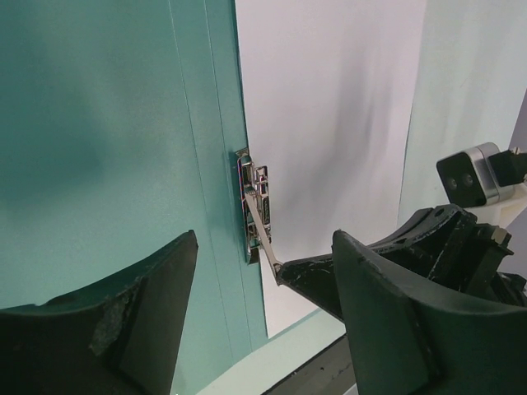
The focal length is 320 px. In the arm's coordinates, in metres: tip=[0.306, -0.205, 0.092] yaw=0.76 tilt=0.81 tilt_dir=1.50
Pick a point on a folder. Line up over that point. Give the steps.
Folder: pixel (99, 123)
Going straight down, the gripper lands at: (190, 193)
Offset right in the picture ≈ -0.046 m
Offset up in the picture ≈ 0.049 m
Picture right, in the arm's axes = (cos(yaw), sin(yaw)) = (cos(0.76), sin(0.76)) = (0.725, 0.689)
Picture up, in the arm's axes = (-sin(yaw), cos(yaw)) = (-0.689, 0.725)
Move = offset right × picture right + offset up × picture up = -0.046 × (0.725, 0.689) + 0.049 × (-0.689, 0.725) = (-0.067, 0.004) m
Goal = tip + move = (0.306, -0.205) + (-0.067, 0.004) = (0.239, -0.201) m
Distance to move = √((-0.067)² + 0.004²) = 0.067 m
Lined up before the move (within 0.02 m)? 0.067 ≥ 0.02, so no
